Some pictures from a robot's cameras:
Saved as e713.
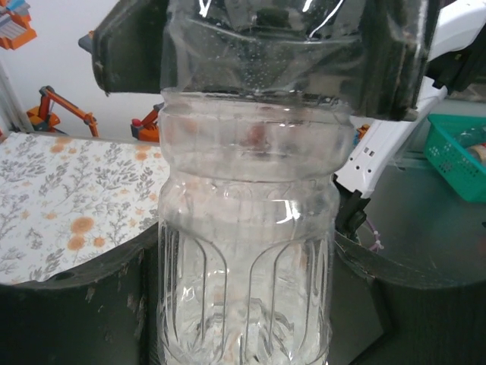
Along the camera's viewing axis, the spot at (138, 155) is 72cm out.
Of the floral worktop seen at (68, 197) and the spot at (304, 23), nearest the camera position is the spot at (304, 23).
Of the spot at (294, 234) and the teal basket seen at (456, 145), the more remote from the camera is the teal basket seen at (456, 145).
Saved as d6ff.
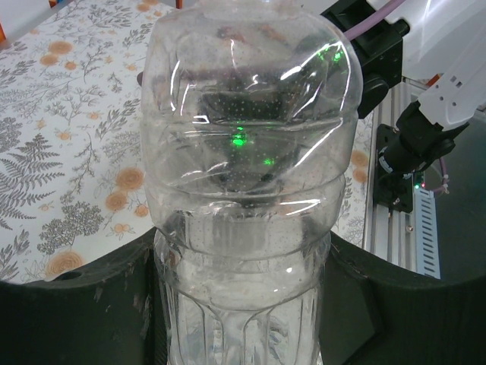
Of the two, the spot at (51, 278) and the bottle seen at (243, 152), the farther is the spot at (51, 278).
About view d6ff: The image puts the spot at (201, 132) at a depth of 7cm.
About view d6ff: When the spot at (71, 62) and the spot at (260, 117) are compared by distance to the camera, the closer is the spot at (260, 117).
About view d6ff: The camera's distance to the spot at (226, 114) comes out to 7cm.
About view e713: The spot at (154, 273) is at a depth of 11cm.
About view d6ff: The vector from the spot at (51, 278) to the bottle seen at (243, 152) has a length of 39cm.
